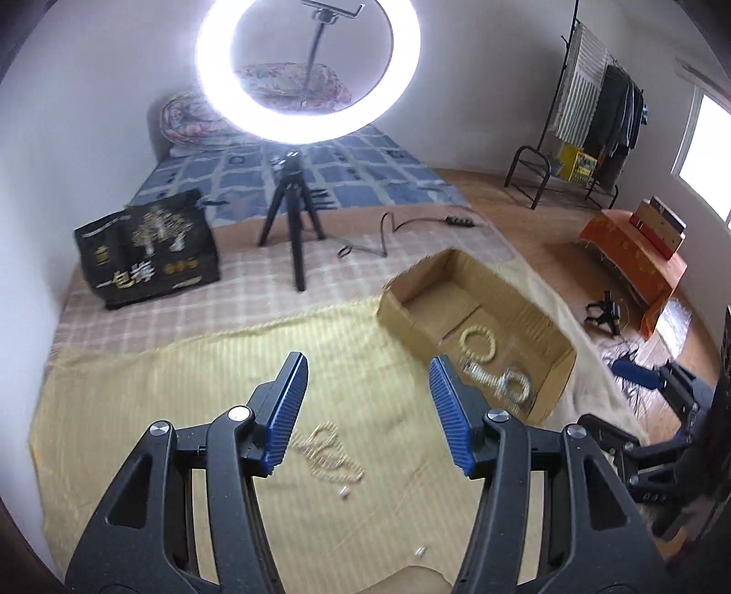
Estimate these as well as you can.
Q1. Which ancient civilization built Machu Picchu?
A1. The Inca civilization built Machu Picchu.

Q2. how far away is the spot at column 424, row 427 from the camera in this shot
No need to be exact.
A2. 11 inches

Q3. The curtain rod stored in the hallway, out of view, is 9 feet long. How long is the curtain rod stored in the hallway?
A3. 9 feet

Q4. From where the camera stands, is the open cardboard box at column 475, row 315 or the yellow striped cloth at column 160, row 411 closer?
A4. the yellow striped cloth

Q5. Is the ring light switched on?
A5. Yes, the ring light is glowing brightly.

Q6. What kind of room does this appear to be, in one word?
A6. Bedroom

Q7. How far away from the viewer does the spot at column 506, row 72 sit? No need to be exact.
A7. 52 inches

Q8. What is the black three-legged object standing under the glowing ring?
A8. It is a tripod stand holding up the ring light.

Q9. Camera distance of the spot at column 362, row 316? No need to be exact.
A9. 15 inches

